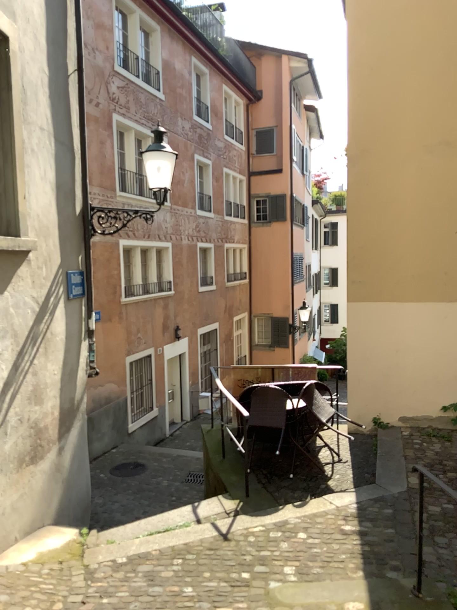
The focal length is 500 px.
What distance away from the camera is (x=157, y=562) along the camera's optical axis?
374 cm

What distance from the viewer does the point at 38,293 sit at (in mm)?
4680

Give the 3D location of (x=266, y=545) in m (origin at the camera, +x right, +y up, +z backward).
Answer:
(0.30, -1.96, -4.06)

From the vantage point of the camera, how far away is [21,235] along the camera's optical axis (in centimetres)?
430

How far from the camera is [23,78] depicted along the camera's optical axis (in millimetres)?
4285

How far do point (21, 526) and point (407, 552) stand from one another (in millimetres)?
3202

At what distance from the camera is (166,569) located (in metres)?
3.55

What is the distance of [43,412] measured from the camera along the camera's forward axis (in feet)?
16.2

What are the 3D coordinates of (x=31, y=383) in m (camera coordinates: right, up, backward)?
(-1.80, -0.73, -4.53)

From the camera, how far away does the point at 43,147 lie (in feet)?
15.6

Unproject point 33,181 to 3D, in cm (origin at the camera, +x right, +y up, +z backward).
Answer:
(-177, 110, -451)

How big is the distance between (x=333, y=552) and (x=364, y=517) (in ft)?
2.52

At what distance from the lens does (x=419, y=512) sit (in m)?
3.17

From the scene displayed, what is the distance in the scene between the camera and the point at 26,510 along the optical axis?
4469 mm
